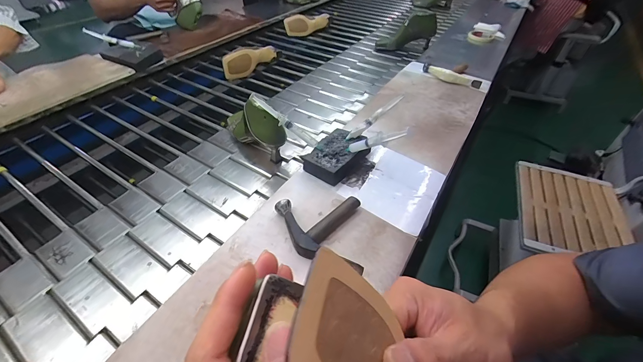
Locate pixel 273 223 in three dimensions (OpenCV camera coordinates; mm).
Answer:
(-79, 70, 475)

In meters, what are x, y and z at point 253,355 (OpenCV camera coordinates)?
(-0.033, 0.083, 0.139)

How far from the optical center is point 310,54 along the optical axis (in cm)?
112.9

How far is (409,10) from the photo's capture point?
1.570m

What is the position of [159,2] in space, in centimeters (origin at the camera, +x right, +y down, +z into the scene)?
(-63.7, -70.0, 113.8)

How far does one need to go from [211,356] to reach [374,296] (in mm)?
98

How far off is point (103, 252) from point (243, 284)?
1.591 feet

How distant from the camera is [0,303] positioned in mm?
434

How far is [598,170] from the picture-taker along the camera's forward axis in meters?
1.610

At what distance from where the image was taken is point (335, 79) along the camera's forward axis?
96.7 cm

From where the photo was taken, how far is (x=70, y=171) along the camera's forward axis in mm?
918

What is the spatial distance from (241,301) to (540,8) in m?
2.134

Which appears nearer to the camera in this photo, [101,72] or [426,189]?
[426,189]

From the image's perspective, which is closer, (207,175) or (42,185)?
(207,175)

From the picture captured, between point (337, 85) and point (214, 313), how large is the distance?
2.954 ft

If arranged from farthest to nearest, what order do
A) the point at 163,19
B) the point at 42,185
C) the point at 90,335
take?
the point at 163,19 > the point at 42,185 > the point at 90,335

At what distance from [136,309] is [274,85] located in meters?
0.738

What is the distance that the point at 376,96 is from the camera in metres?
0.767

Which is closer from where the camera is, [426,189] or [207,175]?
[426,189]

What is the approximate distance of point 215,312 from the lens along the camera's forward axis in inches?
5.41

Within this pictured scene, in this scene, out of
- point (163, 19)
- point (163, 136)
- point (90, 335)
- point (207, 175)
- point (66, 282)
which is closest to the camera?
point (90, 335)

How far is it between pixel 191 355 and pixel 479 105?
827 mm

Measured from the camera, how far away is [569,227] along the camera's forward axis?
0.818 metres
